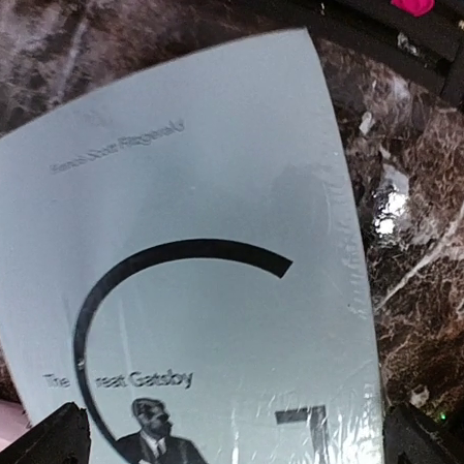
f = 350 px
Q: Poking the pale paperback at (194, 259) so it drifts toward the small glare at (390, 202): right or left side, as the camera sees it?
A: left
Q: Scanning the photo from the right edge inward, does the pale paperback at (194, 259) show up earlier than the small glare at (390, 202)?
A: no
